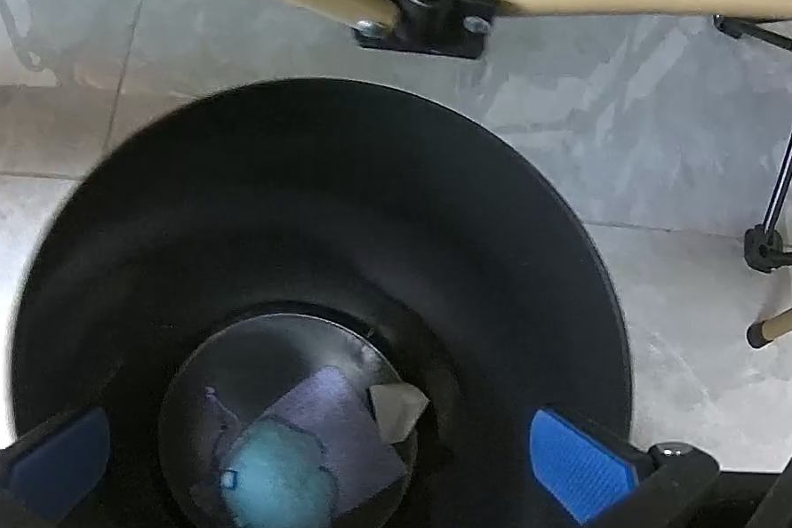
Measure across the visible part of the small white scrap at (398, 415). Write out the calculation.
True size ≈ 4.4 cm
Endpoints: (398, 382), (398, 444)
Size in pixels = 444 − 382 = 62 px
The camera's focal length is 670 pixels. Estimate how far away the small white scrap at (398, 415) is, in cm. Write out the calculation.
Distance = focal length × true size / size in pixels = 670 × 4.4 / 62 = 47.5 cm
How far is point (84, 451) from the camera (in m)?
0.122
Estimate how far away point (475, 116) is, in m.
0.584
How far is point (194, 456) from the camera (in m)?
0.447
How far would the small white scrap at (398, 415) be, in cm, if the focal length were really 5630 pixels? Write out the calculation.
Distance = focal length × true size / size in pixels = 5630 × 4.4 / 62 = 399.5 cm
